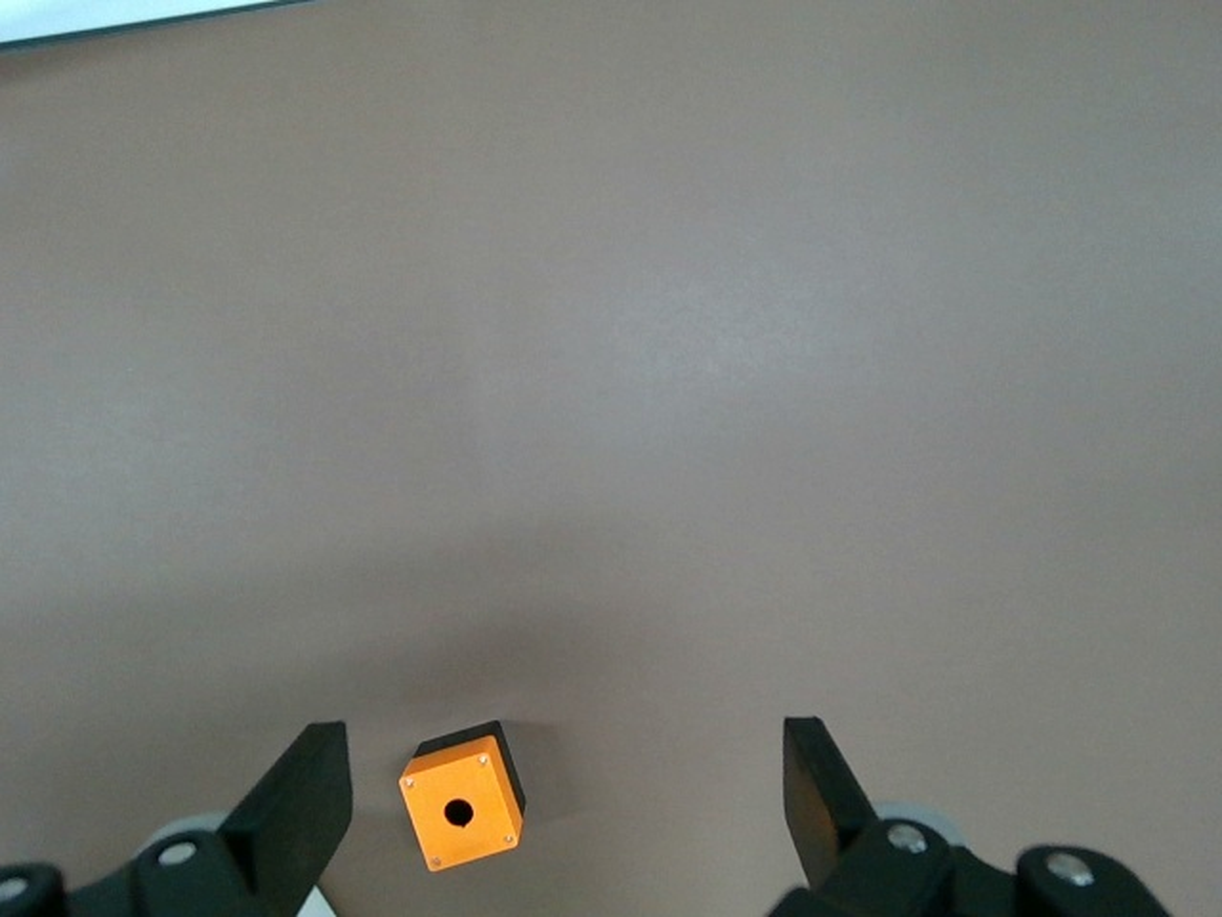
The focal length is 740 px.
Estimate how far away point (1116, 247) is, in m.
0.597
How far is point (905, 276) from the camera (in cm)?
59.7
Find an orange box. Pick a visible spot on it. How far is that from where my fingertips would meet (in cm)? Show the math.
Where the fingertips would meet: at (566, 730), depth ≈ 16.4 cm
Orange box: at (461, 788), depth ≈ 55.8 cm
Forward = object depth - fingertip depth = 55.8 - 16.4 = 39.4 cm
Right of the fingertips ≈ -10.6 cm
Down from the fingertips ≈ 18.8 cm
Total distance = √(forward² + right² + down²) = √(39.4² + (-10.6)² + 18.8²) = 44.9 cm
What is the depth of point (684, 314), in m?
0.597
